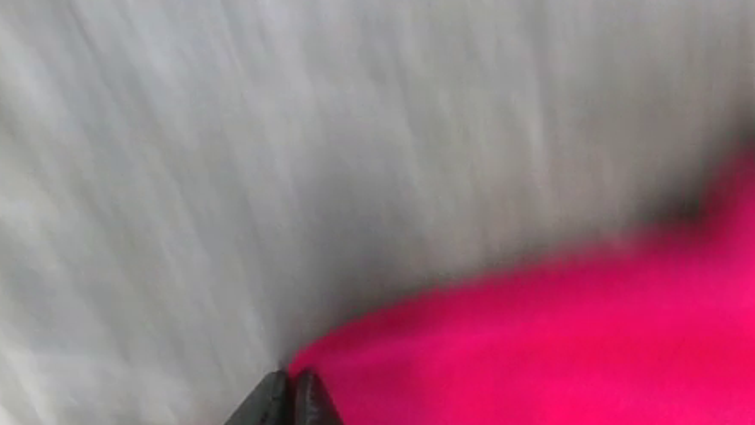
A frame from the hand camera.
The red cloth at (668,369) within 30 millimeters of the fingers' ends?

no

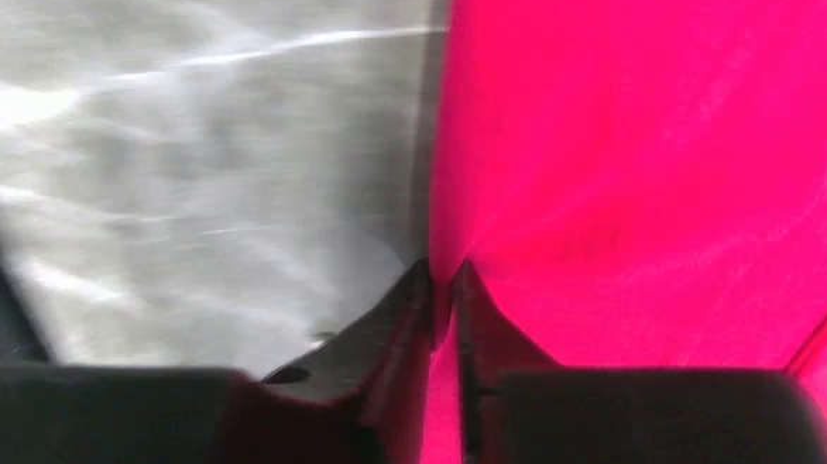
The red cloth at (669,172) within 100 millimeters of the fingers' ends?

yes

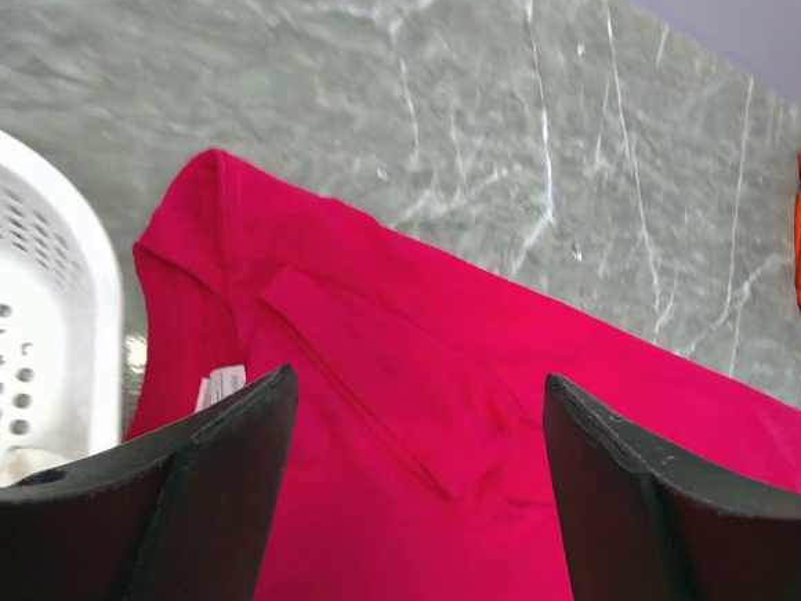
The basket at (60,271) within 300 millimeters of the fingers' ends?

yes

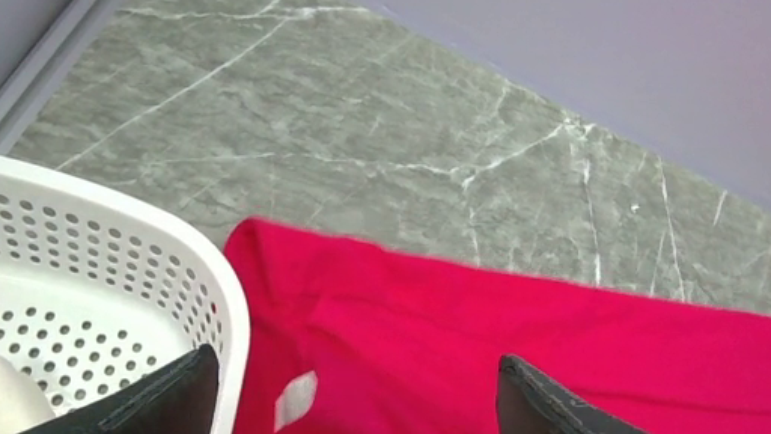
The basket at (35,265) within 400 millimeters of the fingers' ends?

yes

